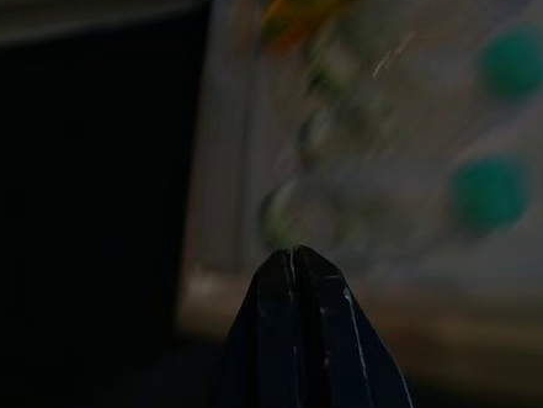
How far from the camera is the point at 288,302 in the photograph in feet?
0.270

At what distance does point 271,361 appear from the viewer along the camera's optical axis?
0.071 m

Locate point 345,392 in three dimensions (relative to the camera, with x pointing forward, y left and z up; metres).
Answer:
(0.065, -0.010, -0.025)

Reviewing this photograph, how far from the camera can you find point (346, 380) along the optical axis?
2.64 inches

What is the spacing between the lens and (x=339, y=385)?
0.066 metres

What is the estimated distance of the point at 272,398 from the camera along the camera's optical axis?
0.218 feet

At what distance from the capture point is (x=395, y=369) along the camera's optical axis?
71mm

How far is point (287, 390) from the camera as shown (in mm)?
67

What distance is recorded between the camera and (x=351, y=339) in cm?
7.5

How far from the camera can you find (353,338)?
0.245 ft
